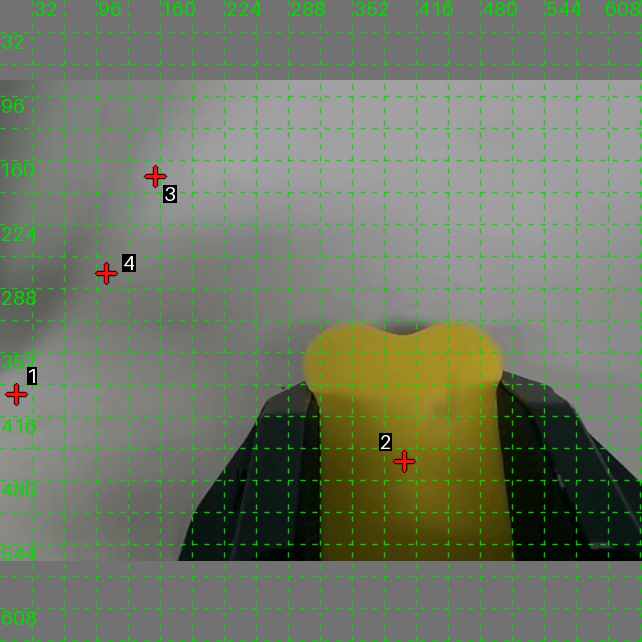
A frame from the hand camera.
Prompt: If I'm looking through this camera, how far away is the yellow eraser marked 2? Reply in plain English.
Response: Its depth is about 8.4 centimeters.

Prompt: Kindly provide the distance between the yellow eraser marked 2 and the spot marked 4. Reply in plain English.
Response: It comes to 7.2 centimeters.

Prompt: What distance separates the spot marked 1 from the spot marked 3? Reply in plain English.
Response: roughly 5.3 centimeters

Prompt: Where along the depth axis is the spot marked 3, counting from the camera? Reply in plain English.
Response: 12.3 centimeters from the camera.

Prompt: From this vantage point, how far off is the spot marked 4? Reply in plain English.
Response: Maybe 11.5 centimeters.

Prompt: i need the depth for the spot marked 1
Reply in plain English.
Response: 10.6 centimeters.

